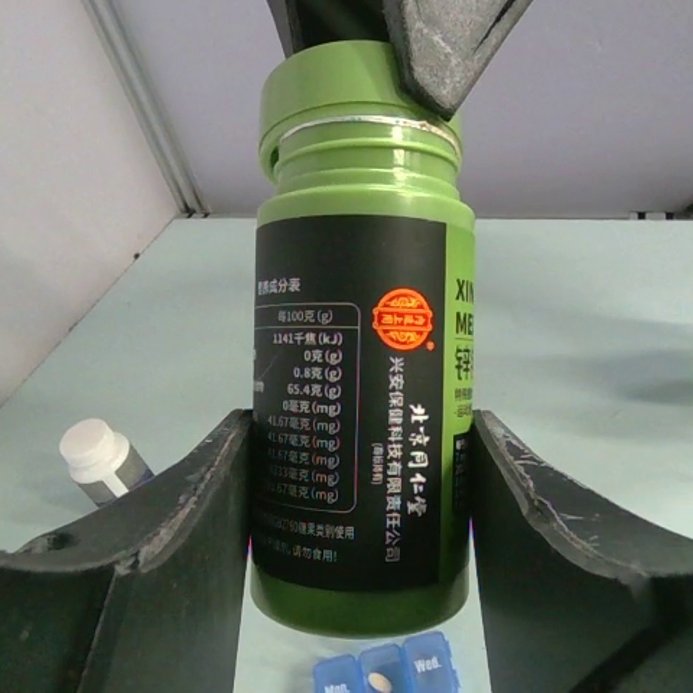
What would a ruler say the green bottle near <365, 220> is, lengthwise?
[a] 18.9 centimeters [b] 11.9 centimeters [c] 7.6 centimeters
b
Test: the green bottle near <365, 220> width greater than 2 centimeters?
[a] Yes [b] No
a
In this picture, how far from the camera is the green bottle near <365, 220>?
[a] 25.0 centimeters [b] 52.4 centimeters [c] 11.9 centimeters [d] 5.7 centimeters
c
